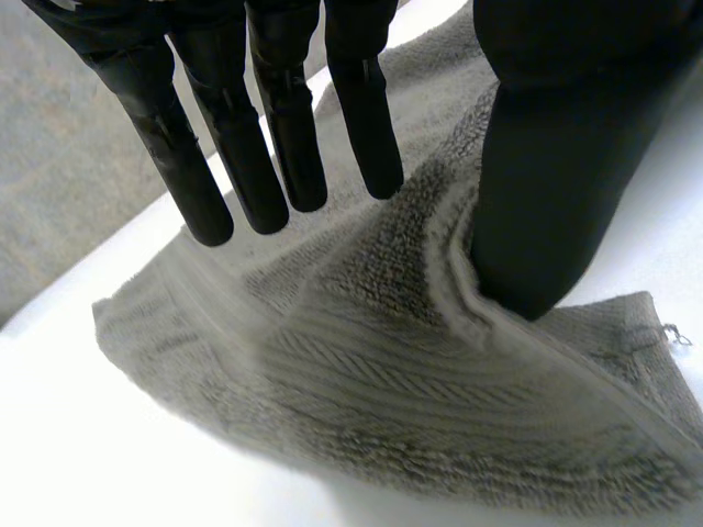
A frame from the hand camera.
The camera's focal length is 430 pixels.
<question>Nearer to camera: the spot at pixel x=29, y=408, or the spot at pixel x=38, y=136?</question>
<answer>It looks like the spot at pixel x=29, y=408 is nearer.</answer>
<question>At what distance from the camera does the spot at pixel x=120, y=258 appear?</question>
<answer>I'd estimate 54.3 centimetres.</answer>
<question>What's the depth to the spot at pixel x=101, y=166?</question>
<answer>About 58.9 centimetres from the camera.</answer>
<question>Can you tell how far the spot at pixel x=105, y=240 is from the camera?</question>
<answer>Maybe 61.7 centimetres.</answer>
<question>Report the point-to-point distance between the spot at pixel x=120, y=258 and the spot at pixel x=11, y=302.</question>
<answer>My estimate is 19.6 centimetres.</answer>
